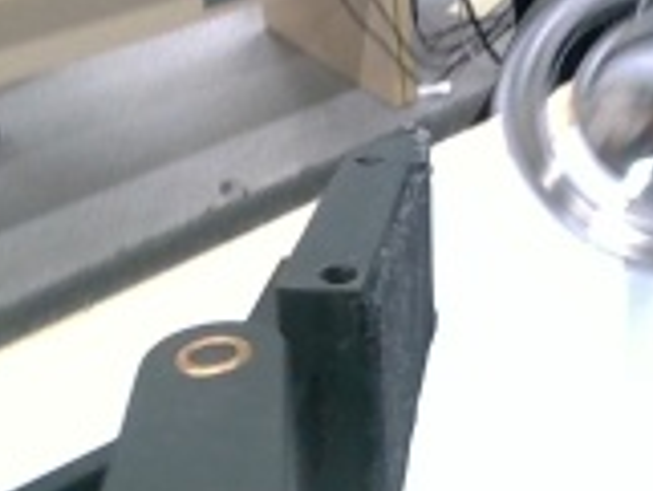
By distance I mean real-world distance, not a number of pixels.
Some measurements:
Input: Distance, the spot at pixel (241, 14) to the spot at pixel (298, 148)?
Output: approx. 711 mm
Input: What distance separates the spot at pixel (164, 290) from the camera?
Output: approx. 561 mm
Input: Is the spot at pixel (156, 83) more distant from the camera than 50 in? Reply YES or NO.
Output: YES
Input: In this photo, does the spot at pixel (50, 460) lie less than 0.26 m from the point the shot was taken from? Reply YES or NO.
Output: NO
